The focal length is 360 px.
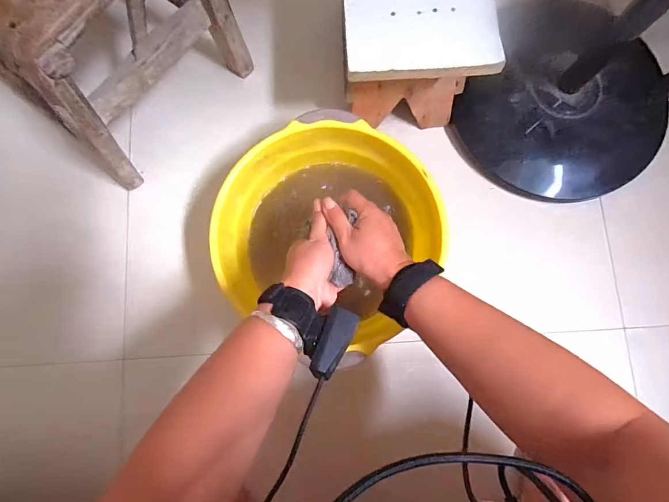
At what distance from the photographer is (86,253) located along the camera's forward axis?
0.94 metres

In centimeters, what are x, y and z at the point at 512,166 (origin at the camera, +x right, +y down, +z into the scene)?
(29.4, -13.9, 59.8)

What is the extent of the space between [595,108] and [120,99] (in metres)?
0.73

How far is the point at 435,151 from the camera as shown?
65.5cm

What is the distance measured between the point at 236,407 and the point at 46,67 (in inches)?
15.87

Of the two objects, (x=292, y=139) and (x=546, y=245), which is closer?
(x=292, y=139)

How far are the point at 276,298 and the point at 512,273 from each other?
1.497 feet

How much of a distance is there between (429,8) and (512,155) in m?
0.27

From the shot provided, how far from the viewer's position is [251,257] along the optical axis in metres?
0.56

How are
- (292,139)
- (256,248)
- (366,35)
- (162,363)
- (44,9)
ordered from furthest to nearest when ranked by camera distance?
1. (162,363)
2. (256,248)
3. (292,139)
4. (366,35)
5. (44,9)

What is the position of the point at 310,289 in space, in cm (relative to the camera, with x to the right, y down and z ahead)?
(-2.5, 4.0, 37.3)

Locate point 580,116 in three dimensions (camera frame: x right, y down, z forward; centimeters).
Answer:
(40.2, -22.1, 59.3)

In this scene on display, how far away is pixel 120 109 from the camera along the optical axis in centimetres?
51.2

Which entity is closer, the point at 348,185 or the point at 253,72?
the point at 348,185

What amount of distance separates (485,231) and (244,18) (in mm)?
601

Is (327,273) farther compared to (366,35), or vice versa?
(366,35)

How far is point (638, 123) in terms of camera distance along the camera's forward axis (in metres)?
0.60

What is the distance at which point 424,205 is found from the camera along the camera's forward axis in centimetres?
50.7

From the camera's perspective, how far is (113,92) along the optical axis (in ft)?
1.60

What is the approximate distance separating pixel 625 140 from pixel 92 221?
114.0 centimetres

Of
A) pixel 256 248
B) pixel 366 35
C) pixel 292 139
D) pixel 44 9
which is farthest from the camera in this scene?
pixel 256 248

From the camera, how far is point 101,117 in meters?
0.50

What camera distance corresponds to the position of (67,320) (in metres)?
0.93
